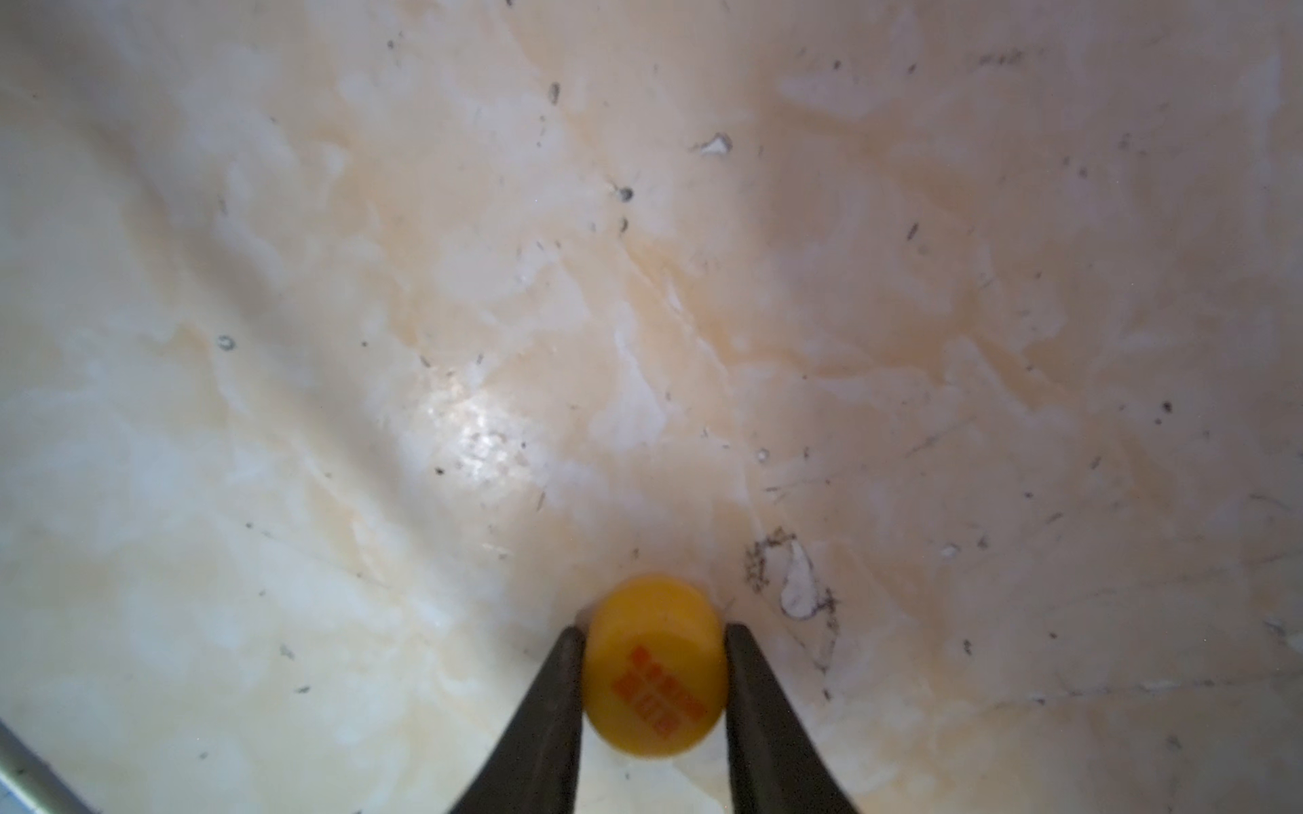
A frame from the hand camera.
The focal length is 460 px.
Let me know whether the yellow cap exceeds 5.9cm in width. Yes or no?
No.
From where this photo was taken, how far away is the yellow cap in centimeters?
Looks like 8.2cm.
